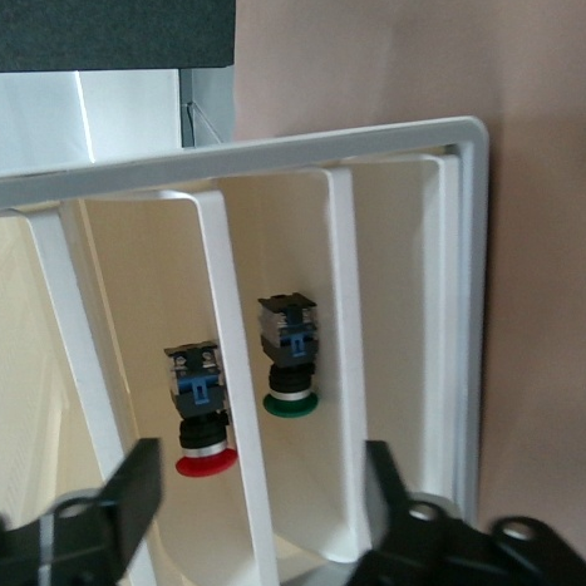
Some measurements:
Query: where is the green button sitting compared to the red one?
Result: the green button is in the compartment just to the right of the one holding the red button.
Query: What direction, left or right, puts the gripper in line with the green-capped button at x=291, y=356? Answer in a sentence.
Result: In the photo, the green-capped button at x=291, y=356 is found to the right of the gripper.
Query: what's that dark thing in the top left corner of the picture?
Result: it's a dark, greenish-grey flat surface with a straight edge.
Query: Depth estimate for the green-capped button at x=291, y=356, please. Measure in cm. Answer in a sentence.
Result: The green-capped button at x=291, y=356 appears at a camera distance of 31.5cm.
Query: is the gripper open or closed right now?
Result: the gripper is open, with a wide gap between its two black fingers.
Query: What lateral offset separates the red button at x=200, y=408 from the gripper's fingertips, in cm? Answer in a sentence.
Result: Measured left/right from the fingertips, the red button at x=200, y=408 sits 4.6cm left.
